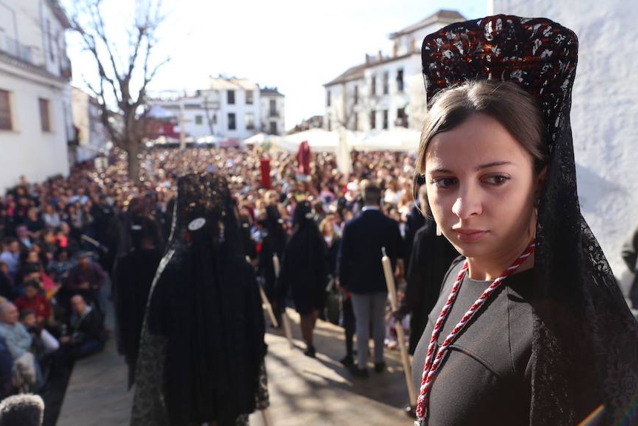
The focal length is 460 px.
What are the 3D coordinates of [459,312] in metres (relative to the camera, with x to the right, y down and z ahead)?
(0.37, 0.27, 1.23)

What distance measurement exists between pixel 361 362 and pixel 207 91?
6479 cm

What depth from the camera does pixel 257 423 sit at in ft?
13.3

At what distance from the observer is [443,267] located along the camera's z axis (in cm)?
365

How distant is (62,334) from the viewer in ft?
18.6

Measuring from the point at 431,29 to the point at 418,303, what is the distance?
34.7 meters

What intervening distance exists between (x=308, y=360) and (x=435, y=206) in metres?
4.40

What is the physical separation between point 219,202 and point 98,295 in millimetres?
4452

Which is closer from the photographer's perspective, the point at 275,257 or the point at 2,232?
the point at 275,257

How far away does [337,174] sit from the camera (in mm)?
14108

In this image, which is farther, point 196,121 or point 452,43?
point 196,121

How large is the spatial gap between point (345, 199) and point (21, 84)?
12239 millimetres

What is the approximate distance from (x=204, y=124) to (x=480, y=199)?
223 feet

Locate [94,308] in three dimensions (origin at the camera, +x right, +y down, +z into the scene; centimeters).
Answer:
(-292, 124, 596)

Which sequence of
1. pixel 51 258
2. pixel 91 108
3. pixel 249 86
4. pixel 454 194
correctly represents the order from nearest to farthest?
1. pixel 454 194
2. pixel 51 258
3. pixel 91 108
4. pixel 249 86

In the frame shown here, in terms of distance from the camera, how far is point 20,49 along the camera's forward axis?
16.1m

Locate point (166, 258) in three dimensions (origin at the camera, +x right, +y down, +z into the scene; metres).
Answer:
(-1.00, 0.30, 3.01)

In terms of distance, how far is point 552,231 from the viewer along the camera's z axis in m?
0.91

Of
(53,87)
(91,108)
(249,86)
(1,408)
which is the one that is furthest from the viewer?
(249,86)

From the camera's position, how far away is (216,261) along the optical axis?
3.01 m

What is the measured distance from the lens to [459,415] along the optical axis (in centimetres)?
100

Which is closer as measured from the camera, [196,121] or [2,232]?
[2,232]

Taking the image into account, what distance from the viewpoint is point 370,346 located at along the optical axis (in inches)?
213
